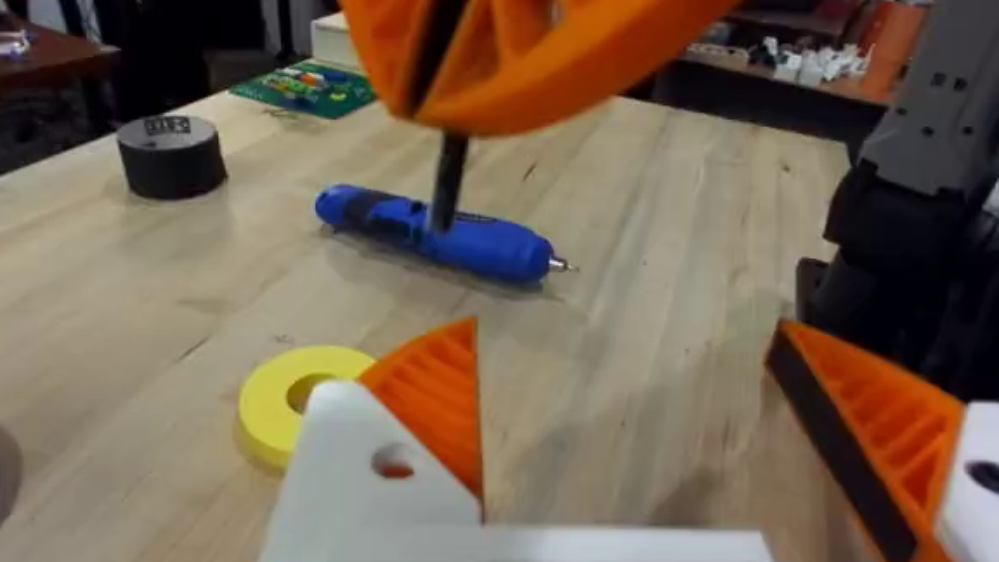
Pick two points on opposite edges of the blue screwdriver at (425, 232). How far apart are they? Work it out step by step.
Actual size ~ 21.9 cm
Edge pixels: (316, 207), (571, 266)
Apparent size = sqrt((571 - 316)**2 + (266 - 207)**2) = 262 px
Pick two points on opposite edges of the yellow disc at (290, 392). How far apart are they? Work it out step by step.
Actual size ~ 8.0 cm
Edge pixels: (245, 447), (329, 347)
Apparent size = sqrt((329 - 245)**2 + (447 - 347)**2) = 131 px
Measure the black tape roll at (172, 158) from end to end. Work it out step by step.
Actual size ~ 8.2 cm
Edge pixels: (125, 167), (219, 145)
Apparent size = sqrt((219 - 125)**2 + (167 - 145)**2) = 97 px
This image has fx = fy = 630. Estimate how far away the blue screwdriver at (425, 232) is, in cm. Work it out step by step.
Depth = focal length * actual size / apparent size = 630 * 21.9 / 262 = 52.7 cm
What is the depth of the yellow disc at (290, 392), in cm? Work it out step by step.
Depth = focal length * actual size / apparent size = 630 * 8.0 / 131 = 38.5 cm
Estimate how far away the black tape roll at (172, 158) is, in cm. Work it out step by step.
Depth = focal length * actual size / apparent size = 630 * 8.2 / 97 = 53.3 cm
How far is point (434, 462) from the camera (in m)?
0.141
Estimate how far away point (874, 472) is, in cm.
14.8
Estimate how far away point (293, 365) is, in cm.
38.7
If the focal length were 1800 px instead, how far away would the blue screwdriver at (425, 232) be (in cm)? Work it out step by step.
Depth = focal length * actual size / apparent size = 1800 * 21.9 / 262 = 150.5 cm
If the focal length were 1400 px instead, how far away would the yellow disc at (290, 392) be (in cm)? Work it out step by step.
Depth = focal length * actual size / apparent size = 1400 * 8.0 / 131 = 85.5 cm
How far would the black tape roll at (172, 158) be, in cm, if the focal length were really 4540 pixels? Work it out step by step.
Depth = focal length * actual size / apparent size = 4540 * 8.2 / 97 = 383.8 cm
